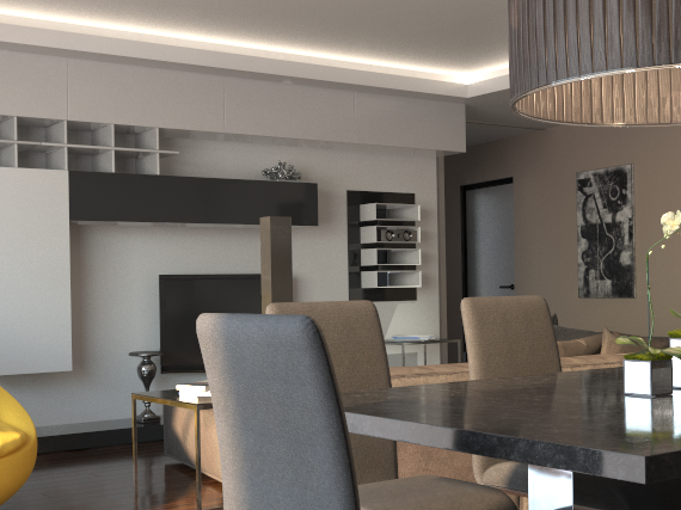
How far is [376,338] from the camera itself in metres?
2.97

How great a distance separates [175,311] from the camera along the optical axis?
24.3 feet

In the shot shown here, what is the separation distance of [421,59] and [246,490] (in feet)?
21.1

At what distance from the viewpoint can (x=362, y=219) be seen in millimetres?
8516

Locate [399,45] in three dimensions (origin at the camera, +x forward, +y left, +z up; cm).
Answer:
(744, -42, 147)

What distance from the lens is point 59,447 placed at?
21.4 feet

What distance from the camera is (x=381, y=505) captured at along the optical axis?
8.04 feet

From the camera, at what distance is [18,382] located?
22.6 feet

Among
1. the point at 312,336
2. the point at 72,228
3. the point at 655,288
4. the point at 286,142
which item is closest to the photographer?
the point at 312,336

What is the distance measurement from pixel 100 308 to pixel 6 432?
269cm

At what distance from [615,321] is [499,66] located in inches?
104

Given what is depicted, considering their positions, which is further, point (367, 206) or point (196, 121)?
point (367, 206)

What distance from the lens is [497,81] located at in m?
8.20

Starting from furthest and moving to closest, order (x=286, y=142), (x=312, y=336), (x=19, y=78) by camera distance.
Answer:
1. (x=286, y=142)
2. (x=19, y=78)
3. (x=312, y=336)

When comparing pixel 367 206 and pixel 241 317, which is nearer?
pixel 241 317

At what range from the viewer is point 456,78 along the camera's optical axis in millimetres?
8571

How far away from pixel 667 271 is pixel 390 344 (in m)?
2.46

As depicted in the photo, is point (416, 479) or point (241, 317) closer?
point (241, 317)

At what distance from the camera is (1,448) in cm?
435

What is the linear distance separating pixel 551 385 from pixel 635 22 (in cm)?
90

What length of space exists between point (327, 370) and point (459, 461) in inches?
105

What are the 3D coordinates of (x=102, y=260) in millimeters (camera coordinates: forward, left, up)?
(7258, 1640, -43)

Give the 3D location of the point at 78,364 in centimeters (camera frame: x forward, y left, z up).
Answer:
(713, 178, -75)
